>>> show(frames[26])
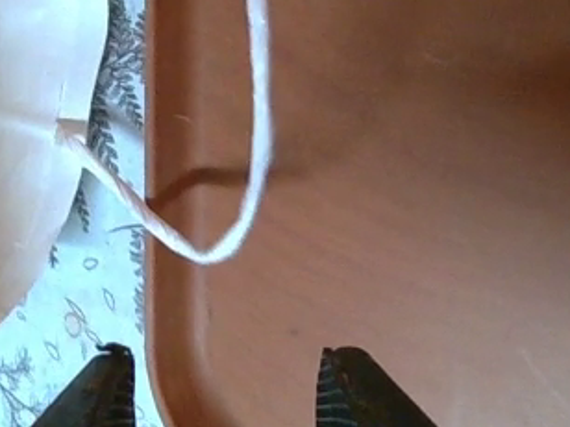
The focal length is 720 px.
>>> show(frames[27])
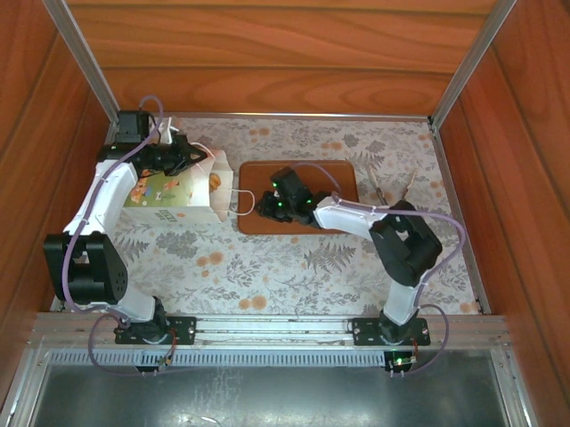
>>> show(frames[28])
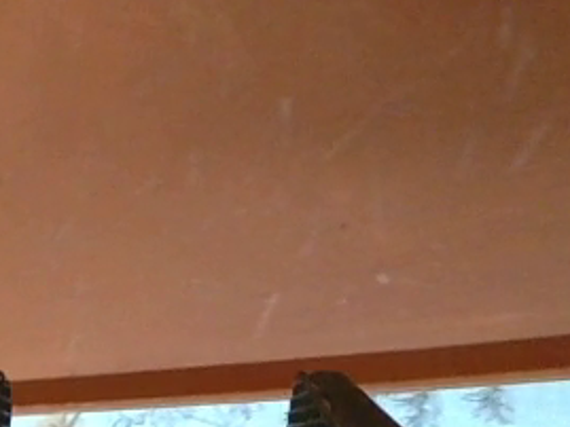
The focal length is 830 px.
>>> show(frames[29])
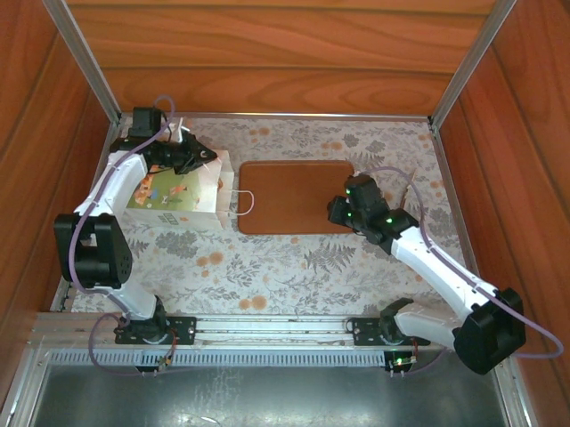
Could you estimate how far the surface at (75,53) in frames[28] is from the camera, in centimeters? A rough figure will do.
26 cm
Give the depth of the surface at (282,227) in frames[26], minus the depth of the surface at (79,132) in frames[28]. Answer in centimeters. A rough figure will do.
-9 cm
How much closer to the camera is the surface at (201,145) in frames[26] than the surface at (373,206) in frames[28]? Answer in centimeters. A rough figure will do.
6 cm
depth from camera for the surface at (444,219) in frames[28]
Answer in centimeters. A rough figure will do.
23 cm
